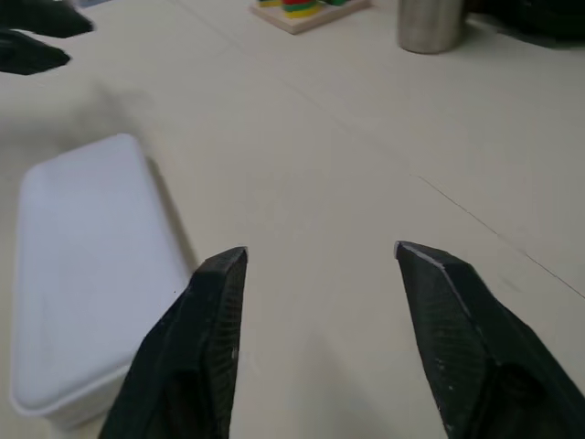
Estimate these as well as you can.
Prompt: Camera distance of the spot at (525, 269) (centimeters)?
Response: 20.2 centimeters

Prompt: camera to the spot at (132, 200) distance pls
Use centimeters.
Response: 24.1 centimeters

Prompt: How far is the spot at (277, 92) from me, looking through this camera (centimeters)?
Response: 36.3 centimeters

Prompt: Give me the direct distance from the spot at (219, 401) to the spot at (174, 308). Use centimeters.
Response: 1.9 centimeters

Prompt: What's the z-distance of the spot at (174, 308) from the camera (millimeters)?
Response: 69 millimeters

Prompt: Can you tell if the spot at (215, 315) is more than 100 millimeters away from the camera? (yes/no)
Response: No

